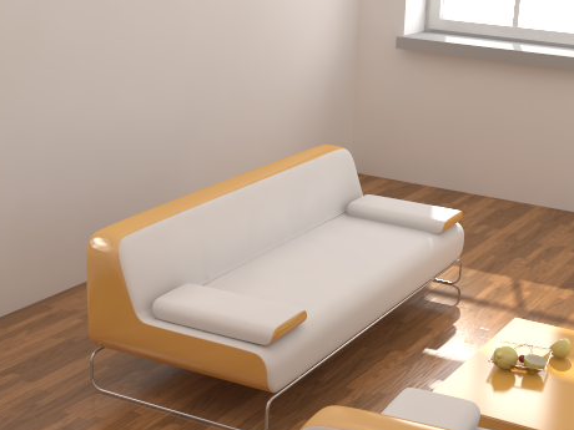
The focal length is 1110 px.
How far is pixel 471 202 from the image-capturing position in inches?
287

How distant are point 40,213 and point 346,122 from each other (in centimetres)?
304

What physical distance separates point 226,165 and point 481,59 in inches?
75.5

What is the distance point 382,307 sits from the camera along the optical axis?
4809mm

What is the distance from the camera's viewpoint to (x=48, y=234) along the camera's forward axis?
531cm

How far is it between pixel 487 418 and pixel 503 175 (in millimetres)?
3620

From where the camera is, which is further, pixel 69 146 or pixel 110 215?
pixel 110 215

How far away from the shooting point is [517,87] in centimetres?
717

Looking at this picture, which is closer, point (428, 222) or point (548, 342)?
point (548, 342)

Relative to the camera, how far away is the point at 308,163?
5458mm

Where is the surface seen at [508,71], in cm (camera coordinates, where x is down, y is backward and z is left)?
(-93, -718, -144)

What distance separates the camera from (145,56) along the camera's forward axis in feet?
18.8

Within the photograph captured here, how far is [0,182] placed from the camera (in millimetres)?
4992

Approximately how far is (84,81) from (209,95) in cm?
105

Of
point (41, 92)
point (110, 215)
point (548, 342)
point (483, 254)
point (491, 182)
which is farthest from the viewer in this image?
point (491, 182)

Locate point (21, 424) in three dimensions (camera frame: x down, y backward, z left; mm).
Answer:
(779, -4125, 983)

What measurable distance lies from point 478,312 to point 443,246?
367 mm

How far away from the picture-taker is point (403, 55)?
7.54 metres

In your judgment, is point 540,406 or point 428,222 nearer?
point 540,406

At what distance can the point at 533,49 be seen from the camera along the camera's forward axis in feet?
23.4

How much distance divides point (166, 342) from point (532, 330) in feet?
5.34

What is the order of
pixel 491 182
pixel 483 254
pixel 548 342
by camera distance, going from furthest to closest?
pixel 491 182 → pixel 483 254 → pixel 548 342

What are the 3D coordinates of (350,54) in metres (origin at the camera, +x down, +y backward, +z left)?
(-1.10, -7.64, -0.43)
